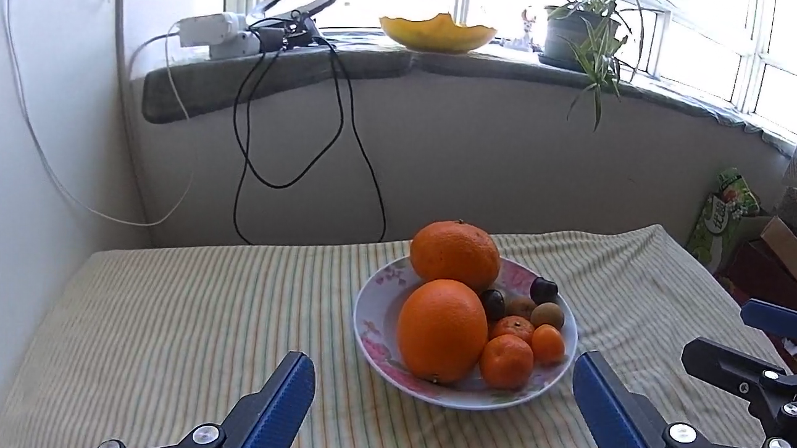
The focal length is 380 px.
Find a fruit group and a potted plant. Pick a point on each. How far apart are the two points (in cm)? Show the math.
Fruit group: at (442, 321), depth ≈ 24.4 cm
Potted plant: at (583, 28), depth ≈ 48.3 cm
Gap across the image ≈ 44.6 cm
Depth gap = 48.3 - 24.4 = 23.9 cm
Total distance = √(gap across the image² + depth gap²) = √(44.6² + 23.9²) = 50.6 cm
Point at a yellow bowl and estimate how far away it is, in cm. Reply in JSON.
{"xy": [439, 34], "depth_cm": 47.3}
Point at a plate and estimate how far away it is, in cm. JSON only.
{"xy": [384, 292], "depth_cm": 31.9}
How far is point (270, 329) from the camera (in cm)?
29.9
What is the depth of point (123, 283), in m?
0.307
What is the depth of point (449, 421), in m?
0.245
